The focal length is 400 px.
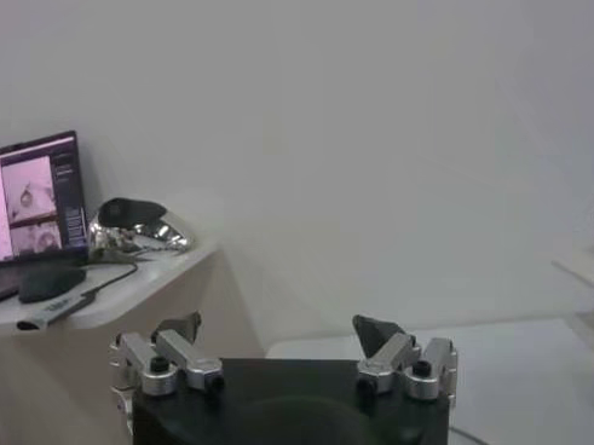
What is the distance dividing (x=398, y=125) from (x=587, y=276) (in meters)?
0.403

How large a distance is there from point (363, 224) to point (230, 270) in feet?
0.841

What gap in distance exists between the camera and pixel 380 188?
2.226 feet

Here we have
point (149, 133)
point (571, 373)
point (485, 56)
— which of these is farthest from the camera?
point (149, 133)

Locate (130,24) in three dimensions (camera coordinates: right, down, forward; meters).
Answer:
(-0.301, -0.356, 0.691)

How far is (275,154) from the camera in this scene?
27.26 inches

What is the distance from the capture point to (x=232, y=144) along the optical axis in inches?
27.56

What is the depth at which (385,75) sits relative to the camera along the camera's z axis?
65.0 centimetres

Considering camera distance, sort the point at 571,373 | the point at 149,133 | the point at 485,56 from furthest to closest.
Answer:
the point at 149,133 → the point at 485,56 → the point at 571,373

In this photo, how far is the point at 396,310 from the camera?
70.5 centimetres

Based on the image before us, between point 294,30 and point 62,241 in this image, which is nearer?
point 294,30

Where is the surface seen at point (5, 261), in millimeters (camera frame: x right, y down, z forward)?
(-582, 78, 743)

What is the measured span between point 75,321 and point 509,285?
25.25 inches

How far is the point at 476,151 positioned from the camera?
2.134 feet

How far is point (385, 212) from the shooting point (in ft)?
2.241

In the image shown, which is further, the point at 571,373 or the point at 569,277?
the point at 569,277

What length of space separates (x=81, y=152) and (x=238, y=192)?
32.9cm

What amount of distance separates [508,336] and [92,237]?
27.86 inches

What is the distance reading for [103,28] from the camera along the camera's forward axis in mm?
699

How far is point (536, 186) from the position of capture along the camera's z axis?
648 mm

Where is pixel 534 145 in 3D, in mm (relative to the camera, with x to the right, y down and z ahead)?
(363, -118, 639)

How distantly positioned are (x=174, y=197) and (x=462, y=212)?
0.501 meters

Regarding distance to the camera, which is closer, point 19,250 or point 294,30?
point 294,30
